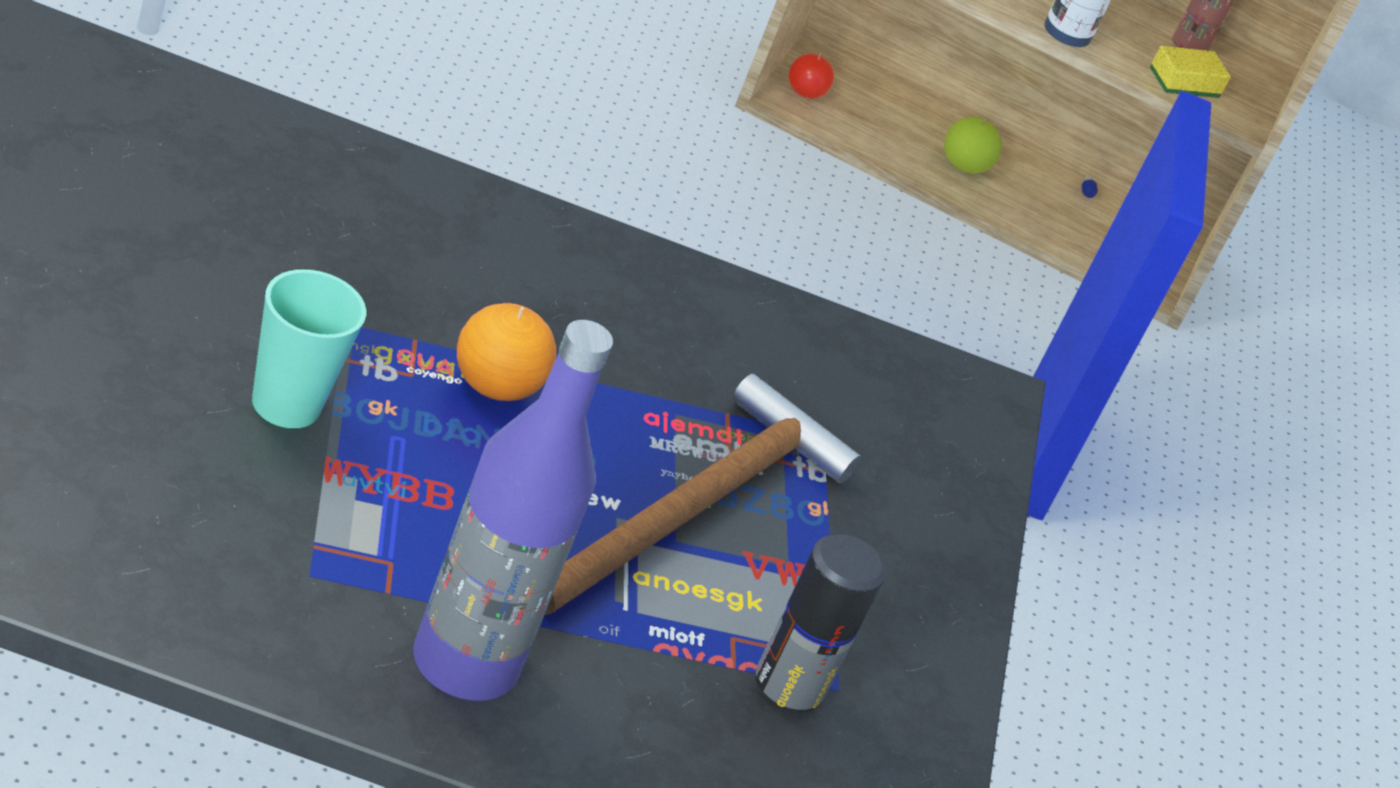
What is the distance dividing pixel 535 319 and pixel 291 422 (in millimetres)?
204

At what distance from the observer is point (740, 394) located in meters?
2.215

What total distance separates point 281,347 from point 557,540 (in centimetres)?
29.9

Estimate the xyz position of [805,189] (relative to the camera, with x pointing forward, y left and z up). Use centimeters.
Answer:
(383.1, -14.4, 27.9)

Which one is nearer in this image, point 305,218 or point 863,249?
point 305,218

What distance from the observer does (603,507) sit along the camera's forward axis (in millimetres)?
2092

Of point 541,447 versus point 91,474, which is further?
point 91,474

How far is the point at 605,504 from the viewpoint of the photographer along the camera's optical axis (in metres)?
2.095

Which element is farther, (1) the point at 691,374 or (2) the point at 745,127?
(2) the point at 745,127

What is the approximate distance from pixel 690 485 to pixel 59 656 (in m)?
0.498

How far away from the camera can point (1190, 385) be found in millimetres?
3771

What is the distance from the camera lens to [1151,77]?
3715mm

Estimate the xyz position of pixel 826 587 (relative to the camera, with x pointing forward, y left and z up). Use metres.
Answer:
(1.916, -0.086, -0.132)

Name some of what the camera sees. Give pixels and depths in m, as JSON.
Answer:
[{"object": "hammer", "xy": [711, 485], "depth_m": 2.110}, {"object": "cup", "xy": [303, 344], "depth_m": 1.986}]

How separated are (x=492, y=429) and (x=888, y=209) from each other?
1.811 meters

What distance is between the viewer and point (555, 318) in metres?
2.240

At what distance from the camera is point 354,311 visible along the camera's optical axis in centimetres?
202.8

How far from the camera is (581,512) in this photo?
5.963ft
